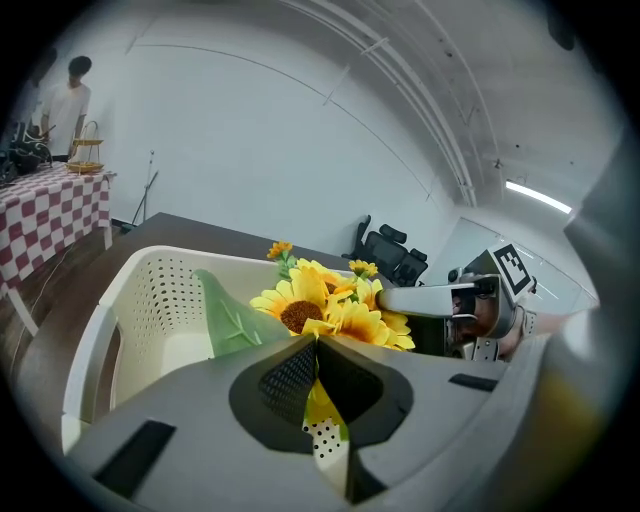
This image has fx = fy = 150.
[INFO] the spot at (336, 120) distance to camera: 130.0cm.
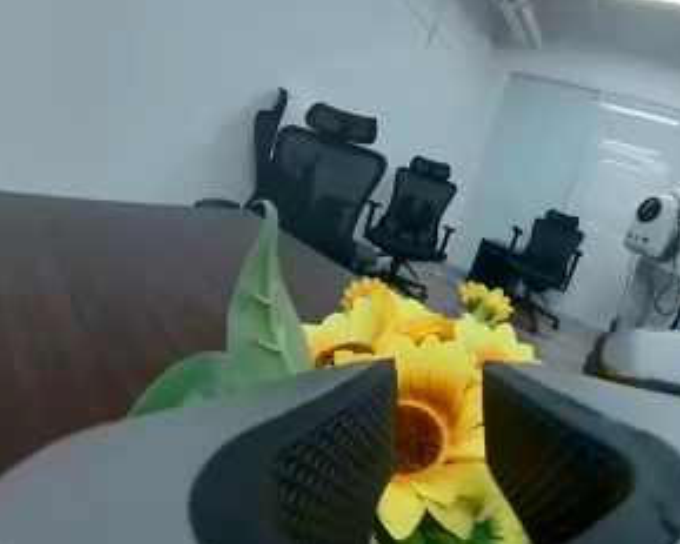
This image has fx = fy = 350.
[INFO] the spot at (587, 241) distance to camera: 278.1cm.
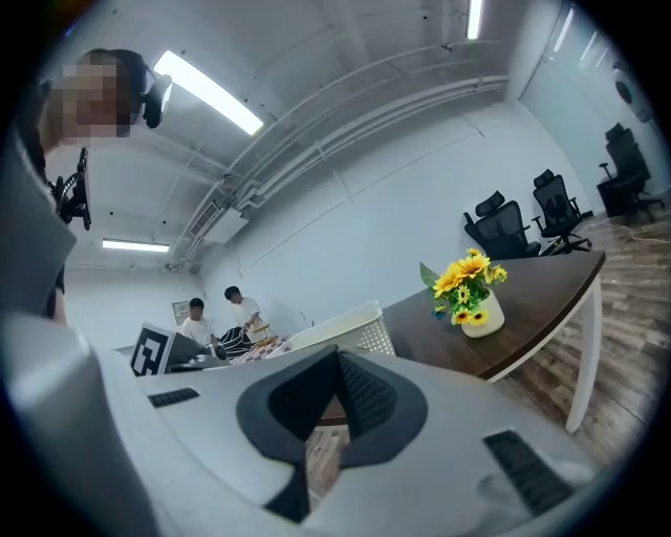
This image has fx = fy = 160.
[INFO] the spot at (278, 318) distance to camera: 249.9cm.
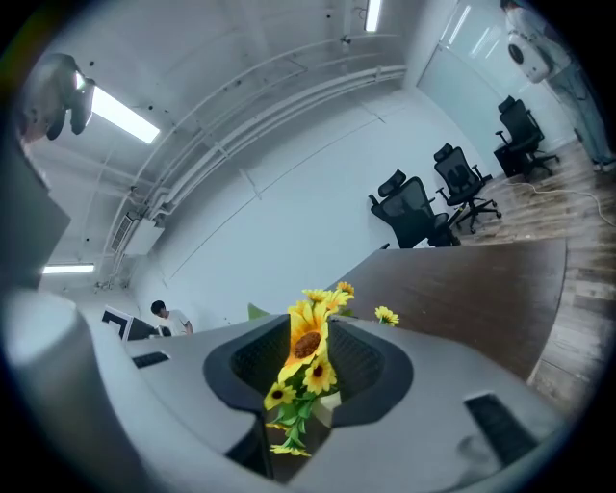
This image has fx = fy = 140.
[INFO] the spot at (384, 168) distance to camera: 176.7cm.
